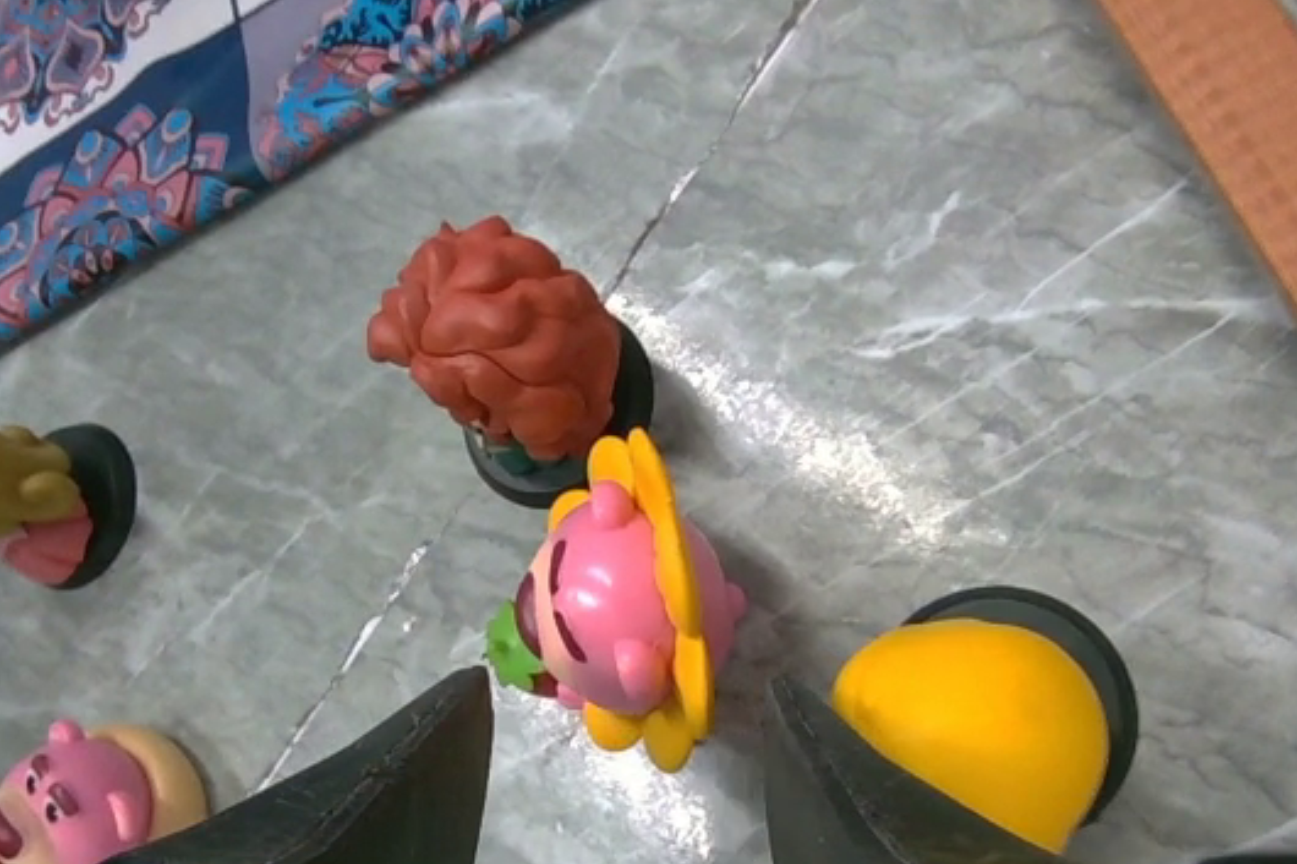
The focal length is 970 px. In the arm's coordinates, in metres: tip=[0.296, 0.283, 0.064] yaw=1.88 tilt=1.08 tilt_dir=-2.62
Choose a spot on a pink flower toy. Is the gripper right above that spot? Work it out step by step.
Pink flower toy: at (617, 630)
Where the gripper would land: (624, 697)
Error right in the image ≈ 0.001 m
Error up in the image ≈ 0.010 m
Image right, in the arm's axes = (cos(yaw), sin(yaw)) = (cos(1.88), sin(1.88)) = (-0.304, 0.953)
Image up, in the arm's axes = (-sin(yaw), cos(yaw)) = (-0.953, -0.304)
Move = error right * image right + error up * image up = 0.001 * (-0.304, 0.953) + 0.010 * (-0.953, -0.304) = (-0.010, -0.002) m
Goal = tip + move = (0.296, 0.283) + (-0.010, -0.002) = (0.286, 0.281) m
Distance to move = sqrt((-0.010)^2 + (-0.002)^2) = 0.010 m
Lined up (within 0.02 m)? 0.010 < 0.02, so yes
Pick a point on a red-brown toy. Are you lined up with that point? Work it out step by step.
Red-brown toy: at (502, 336)
Where the gripper would land: (624, 697)
Error right in the image ≈ -0.020 m
Error up in the image ≈ 0.060 m
Image right, in the arm's axes = (cos(yaw), sin(yaw)) = (cos(1.88), sin(1.88)) = (-0.304, 0.953)
Image up, in the arm's axes = (-sin(yaw), cos(yaw)) = (-0.953, -0.304)
Move = error right * image right + error up * image up = -0.020 * (-0.304, 0.953) + 0.060 * (-0.953, -0.304) = (-0.051, -0.037) m
Goal = tip + move = (0.296, 0.283) + (-0.051, -0.037) = (0.245, 0.246) m
Distance to move = sqrt((-0.051)^2 + (-0.037)^2) = 0.063 m
Lined up (within 0.02 m)? 0.063 >= 0.02, so no
